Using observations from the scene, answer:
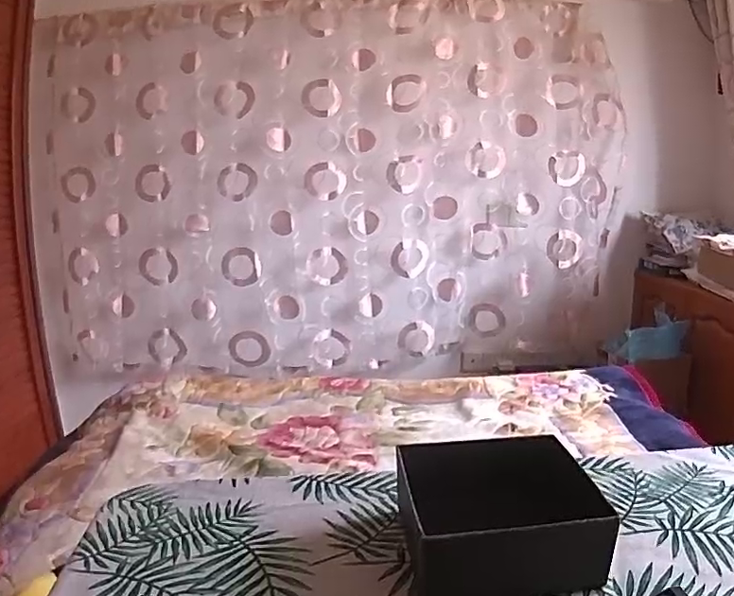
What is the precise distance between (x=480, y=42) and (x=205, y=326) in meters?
1.53

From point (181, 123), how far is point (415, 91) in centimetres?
88.0

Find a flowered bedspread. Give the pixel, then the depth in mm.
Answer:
(336, 420), 1364 mm

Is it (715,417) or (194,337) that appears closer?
(715,417)

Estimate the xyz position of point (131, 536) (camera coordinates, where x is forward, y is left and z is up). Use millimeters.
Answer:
(409, 193, -180)

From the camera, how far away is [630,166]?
2.23 meters

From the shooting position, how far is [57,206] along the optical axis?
2.08 m

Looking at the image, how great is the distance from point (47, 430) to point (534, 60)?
209.0 cm

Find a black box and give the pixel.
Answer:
(506, 522)

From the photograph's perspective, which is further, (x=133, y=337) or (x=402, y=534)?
(x=133, y=337)

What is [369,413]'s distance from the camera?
1.40 m

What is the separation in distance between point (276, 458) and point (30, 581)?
1.932 ft

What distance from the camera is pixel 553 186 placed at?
2208 mm

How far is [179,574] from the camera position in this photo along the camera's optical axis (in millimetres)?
361

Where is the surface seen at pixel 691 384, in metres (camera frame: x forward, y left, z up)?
(1.867, -1.178, -0.267)

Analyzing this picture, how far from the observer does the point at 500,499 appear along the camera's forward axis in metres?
0.42

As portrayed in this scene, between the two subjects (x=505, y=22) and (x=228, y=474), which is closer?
(x=228, y=474)

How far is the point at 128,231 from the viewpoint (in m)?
2.13

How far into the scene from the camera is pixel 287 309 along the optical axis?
7.348ft
